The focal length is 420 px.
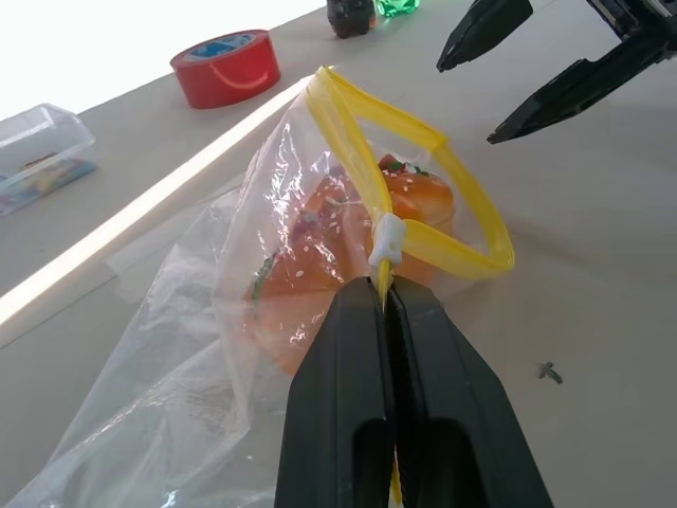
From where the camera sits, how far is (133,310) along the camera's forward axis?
213 mm

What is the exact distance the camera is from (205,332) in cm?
18.7

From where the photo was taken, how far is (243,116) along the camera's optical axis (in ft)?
1.322

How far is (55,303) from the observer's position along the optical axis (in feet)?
0.781

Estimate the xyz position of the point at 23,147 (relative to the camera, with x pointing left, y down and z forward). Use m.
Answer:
(0.309, -0.108, 0.409)

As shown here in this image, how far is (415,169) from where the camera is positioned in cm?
17.8

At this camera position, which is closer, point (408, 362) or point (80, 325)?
point (408, 362)

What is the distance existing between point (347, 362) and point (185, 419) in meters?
0.119

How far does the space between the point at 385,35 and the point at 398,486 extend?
0.543 meters

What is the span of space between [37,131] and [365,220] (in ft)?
1.435

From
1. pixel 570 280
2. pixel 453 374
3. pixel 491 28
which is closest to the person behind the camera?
pixel 453 374

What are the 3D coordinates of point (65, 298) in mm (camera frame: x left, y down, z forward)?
(156, 24, 239)

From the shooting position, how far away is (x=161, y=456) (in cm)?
15.0

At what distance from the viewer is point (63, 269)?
0.264 meters

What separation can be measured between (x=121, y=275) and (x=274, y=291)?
146 mm

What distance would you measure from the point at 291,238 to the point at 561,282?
4.27 inches

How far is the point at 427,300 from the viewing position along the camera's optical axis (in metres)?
0.080

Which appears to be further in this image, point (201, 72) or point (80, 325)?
point (201, 72)

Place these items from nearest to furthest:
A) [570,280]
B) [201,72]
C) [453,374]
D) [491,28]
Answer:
[453,374] → [570,280] → [491,28] → [201,72]

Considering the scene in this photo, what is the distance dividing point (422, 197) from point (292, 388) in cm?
11.6

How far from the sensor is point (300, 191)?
0.145m

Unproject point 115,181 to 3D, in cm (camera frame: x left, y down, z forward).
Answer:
(18.7, -6.4, 35.2)

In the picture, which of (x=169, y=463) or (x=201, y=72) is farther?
(x=201, y=72)
